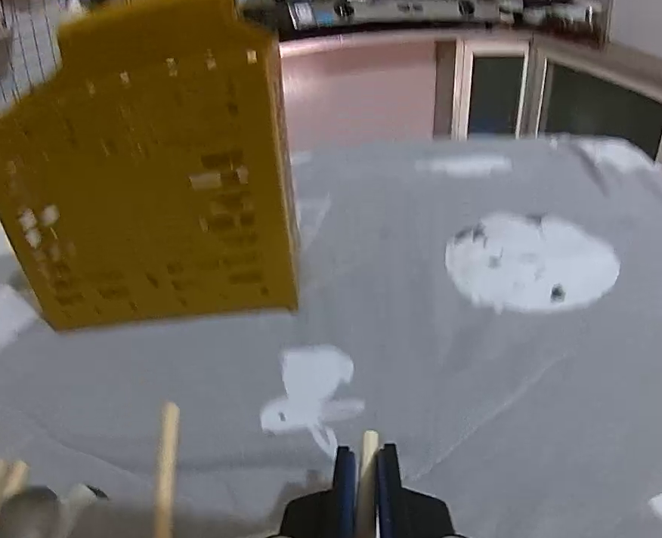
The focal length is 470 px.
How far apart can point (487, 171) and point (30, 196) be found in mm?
316

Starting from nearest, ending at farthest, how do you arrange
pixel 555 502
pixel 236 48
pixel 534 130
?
pixel 555 502
pixel 236 48
pixel 534 130

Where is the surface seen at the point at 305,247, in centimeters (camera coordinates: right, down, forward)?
(-1.5, -1.3, 28.0)

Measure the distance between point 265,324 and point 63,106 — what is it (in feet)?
0.473

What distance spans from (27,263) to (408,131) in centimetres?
127.6

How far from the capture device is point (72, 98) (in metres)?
0.167

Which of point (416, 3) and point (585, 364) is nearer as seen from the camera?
point (585, 364)

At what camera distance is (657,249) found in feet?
0.869

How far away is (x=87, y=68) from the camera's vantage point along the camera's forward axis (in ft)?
0.735

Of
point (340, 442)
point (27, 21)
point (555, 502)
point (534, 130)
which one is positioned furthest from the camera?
point (534, 130)

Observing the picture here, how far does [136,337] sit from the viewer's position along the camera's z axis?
0.230 metres

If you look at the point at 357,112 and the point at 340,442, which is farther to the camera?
the point at 357,112

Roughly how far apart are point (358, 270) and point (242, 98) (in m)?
0.119

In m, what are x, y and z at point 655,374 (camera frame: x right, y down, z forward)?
(0.157, 0.046, 0.181)

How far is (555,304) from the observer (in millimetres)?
226

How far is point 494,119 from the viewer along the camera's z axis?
1409 mm

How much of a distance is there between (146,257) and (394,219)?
0.510 ft

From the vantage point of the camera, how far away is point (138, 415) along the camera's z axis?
0.188 metres

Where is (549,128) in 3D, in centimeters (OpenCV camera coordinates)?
(71.2, -49.5, 139.2)

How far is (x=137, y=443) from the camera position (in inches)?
6.93

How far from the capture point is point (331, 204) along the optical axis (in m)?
0.318

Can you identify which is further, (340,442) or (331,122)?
(331,122)

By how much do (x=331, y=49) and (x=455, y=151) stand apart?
84.6 centimetres
